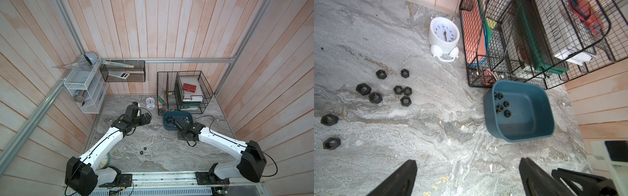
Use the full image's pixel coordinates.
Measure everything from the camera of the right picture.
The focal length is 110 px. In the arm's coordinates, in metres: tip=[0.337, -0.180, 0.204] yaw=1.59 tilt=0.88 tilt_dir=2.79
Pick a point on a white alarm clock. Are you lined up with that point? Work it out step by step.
White alarm clock: at (444, 36)
Where the gripper would land if it went straight down: (436, 148)
Offset right in the picture ~ -0.009 m (measured in the arm's xy plane; from this camera angle, the point appears right of the landing spot)
Offset up in the picture ~ 0.284 m
Picture right, in the arm's axes = (cos(yaw), sin(yaw)) = (cos(1.59), sin(1.59)) = (-0.019, 1.000)
Picture up, in the arm's axes = (-sin(yaw), cos(yaw)) = (-1.000, -0.019)
Move = offset right * picture right + offset up * picture up = -0.009 * (-0.019, 1.000) + 0.284 * (-1.000, -0.019) = (-0.284, -0.014) m
New position = tip + move = (0.337, -0.180) + (-0.284, -0.014) = (0.053, -0.194) m
Distance to move = sqrt((-0.284)**2 + (-0.014)**2) = 0.284 m
Lined up (within 0.02 m)? 0.284 >= 0.02, so no
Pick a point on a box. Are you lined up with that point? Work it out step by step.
Box: at (526, 108)
Where the gripper would land if it went straight down: (436, 148)
Offset right in the picture ~ 0.317 m
Offset up in the picture ~ 0.123 m
Picture right, in the arm's axes = (cos(yaw), sin(yaw)) = (cos(1.59), sin(1.59)) = (-0.019, 1.000)
Picture up, in the arm's axes = (-sin(yaw), cos(yaw)) = (-1.000, -0.019)
Move = offset right * picture right + offset up * picture up = 0.317 * (-0.019, 1.000) + 0.123 * (-1.000, -0.019) = (-0.129, 0.315) m
New position = tip + move = (0.337, -0.180) + (-0.129, 0.315) = (0.208, 0.135) m
Distance to move = sqrt((-0.129)**2 + 0.315**2) = 0.340 m
Lined up (within 0.02 m)? 0.340 >= 0.02, so no
